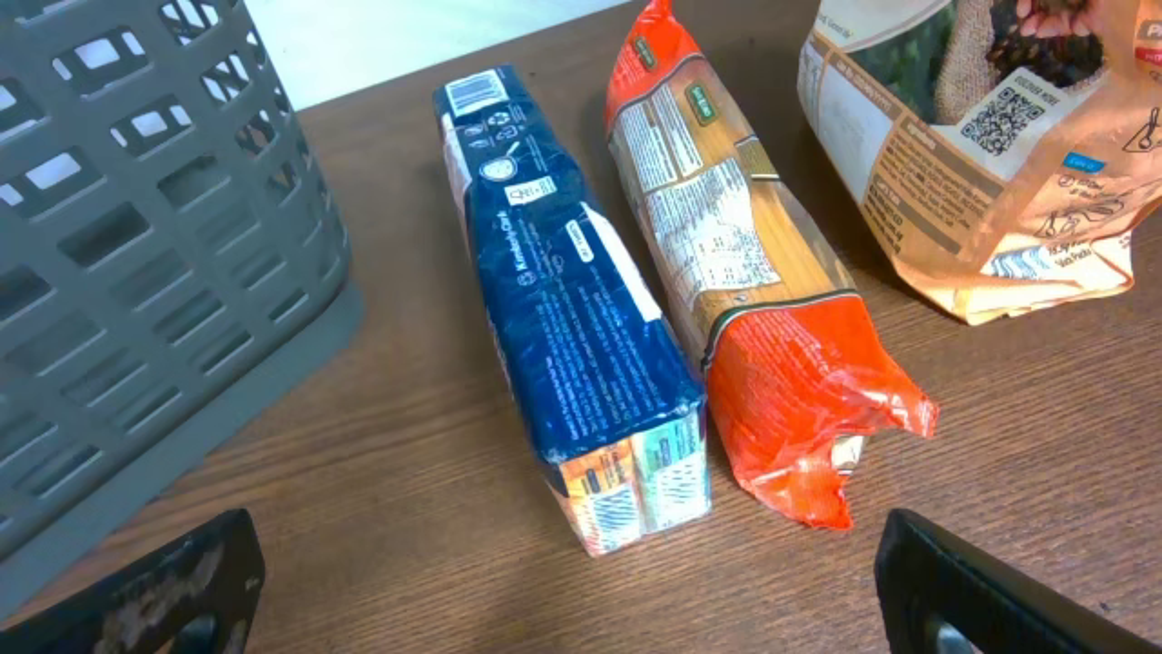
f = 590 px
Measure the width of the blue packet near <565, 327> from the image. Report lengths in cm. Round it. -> 6 cm
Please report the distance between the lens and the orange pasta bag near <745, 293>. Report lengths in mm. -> 226 mm
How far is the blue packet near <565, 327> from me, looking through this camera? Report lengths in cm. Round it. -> 20 cm
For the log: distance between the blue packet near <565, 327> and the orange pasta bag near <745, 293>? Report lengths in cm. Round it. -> 7 cm
